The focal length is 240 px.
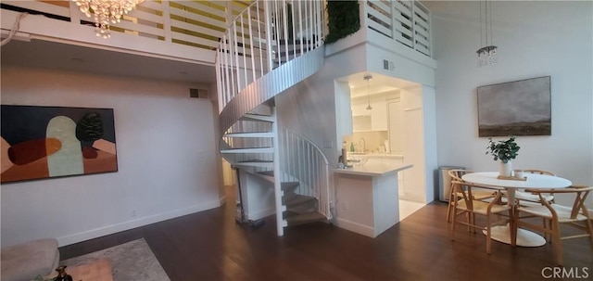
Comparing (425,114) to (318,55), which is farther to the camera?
(425,114)

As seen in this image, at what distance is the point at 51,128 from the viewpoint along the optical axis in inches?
135

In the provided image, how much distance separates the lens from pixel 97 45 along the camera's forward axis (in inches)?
112

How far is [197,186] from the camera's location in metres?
4.79

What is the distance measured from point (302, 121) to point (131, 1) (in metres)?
2.63

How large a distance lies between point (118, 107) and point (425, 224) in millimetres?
5160

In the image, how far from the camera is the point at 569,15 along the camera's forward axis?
3.34 metres

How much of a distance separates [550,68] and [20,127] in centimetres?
740

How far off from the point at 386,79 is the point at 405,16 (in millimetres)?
1279

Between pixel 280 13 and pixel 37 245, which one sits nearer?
pixel 37 245

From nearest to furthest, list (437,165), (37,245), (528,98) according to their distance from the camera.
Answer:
(37,245) < (528,98) < (437,165)

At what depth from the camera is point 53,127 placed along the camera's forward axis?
11.3ft

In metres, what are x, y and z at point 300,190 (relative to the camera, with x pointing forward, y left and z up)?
(4.10, -0.07, -0.84)

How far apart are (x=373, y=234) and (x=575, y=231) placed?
2493 millimetres

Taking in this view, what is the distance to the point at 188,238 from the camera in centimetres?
352

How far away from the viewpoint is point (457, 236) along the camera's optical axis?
310 cm

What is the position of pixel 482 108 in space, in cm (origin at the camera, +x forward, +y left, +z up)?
(412, -315, 55)

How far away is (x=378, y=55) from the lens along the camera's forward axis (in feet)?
10.8

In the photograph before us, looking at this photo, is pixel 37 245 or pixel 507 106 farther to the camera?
pixel 507 106

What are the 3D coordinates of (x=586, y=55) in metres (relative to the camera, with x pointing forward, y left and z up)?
(3.25, -3.88, 1.14)

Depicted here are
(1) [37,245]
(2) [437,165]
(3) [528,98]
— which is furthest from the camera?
(2) [437,165]

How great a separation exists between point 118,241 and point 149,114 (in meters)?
2.07

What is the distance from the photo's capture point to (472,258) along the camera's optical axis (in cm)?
259
